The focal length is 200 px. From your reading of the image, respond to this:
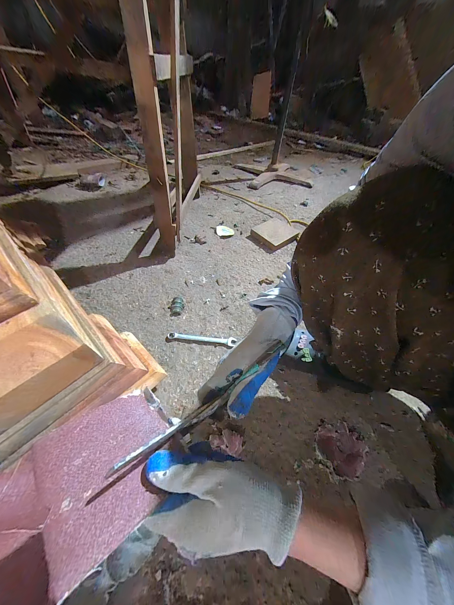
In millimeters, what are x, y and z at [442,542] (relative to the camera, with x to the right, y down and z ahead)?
(172, 192, 162)

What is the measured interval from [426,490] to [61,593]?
1.767ft

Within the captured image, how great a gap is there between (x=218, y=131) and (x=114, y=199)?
5.428 ft

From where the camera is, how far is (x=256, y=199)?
1111 mm

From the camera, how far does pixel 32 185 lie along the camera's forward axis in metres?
1.065

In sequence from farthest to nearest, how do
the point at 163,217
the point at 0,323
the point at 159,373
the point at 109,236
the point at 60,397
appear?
the point at 109,236 → the point at 163,217 → the point at 159,373 → the point at 60,397 → the point at 0,323

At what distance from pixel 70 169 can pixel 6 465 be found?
1.468 metres

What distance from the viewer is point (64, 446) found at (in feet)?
0.562

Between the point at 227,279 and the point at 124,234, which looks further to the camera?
the point at 124,234

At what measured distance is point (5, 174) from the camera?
1000 mm

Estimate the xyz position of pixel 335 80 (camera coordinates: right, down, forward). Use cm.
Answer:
(91.6, -186.8, 171.2)

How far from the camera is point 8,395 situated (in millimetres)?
279

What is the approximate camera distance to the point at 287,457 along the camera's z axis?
15.54 inches

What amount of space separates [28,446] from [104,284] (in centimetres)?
42.6

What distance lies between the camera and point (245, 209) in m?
1.024

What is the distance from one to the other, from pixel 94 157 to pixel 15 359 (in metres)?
1.685

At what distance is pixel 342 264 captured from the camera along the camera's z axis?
16.5 cm

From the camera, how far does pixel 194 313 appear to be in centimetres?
59.3

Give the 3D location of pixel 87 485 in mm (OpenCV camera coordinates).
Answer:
(-111, 145, 161)

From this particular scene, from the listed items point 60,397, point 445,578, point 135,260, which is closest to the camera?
point 445,578

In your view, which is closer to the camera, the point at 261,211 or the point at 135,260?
the point at 135,260

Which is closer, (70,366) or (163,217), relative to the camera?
(70,366)

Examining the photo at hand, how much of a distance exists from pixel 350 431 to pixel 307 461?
0.115 m
